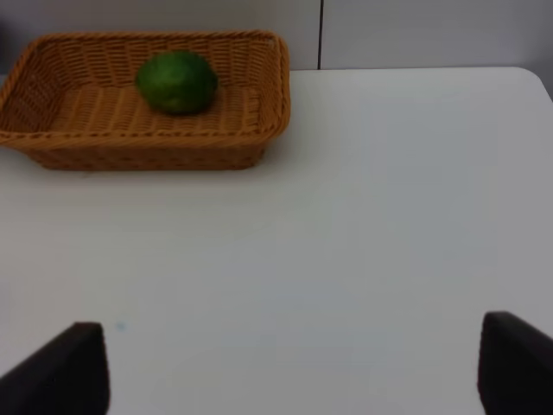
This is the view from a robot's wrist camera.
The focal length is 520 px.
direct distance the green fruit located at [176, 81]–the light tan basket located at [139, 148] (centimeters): 11.0
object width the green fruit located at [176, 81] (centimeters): 9.1
